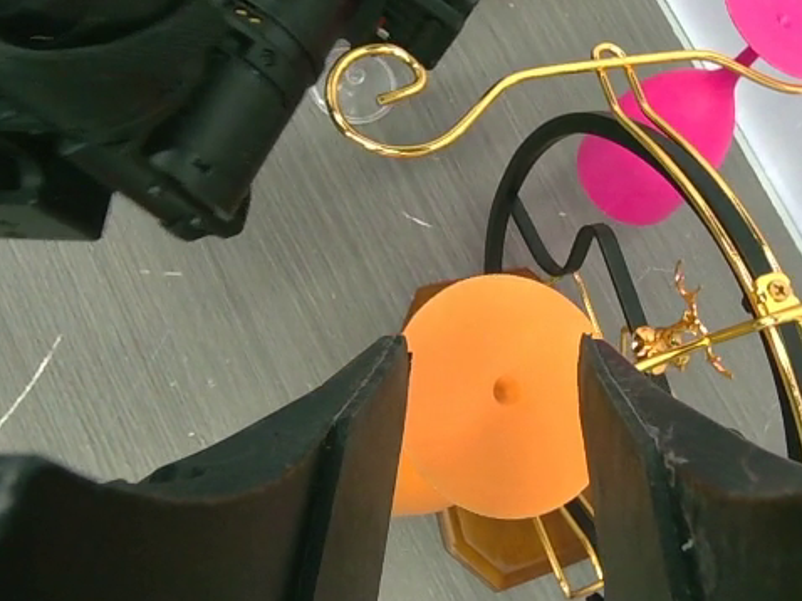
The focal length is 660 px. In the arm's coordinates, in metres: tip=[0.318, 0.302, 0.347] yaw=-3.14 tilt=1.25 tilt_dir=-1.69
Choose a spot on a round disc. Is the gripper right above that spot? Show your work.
Round disc: at (494, 440)
Going straight down, the gripper lands at: (423, 395)
Error right in the picture ~ 0.023 m
Error up in the picture ~ -0.013 m
Picture right, in the arm's axes = (cos(yaw), sin(yaw)) = (cos(-3.14), sin(-3.14)) = (-1.000, -0.002)
Picture up, in the arm's axes = (-sin(yaw), cos(yaw)) = (0.002, -1.000)
Move = error right * picture right + error up * picture up = 0.023 * (-1.000, -0.002) + (-0.013) * (0.002, -1.000) = (-0.023, 0.013) m
Goal = tip + move = (0.318, 0.302) + (-0.023, 0.013) = (0.295, 0.315) m
Length of the move = sqrt((-0.023)**2 + 0.013**2) = 0.026 m
Lined up (within 0.02 m)? 0.026 >= 0.02, so no
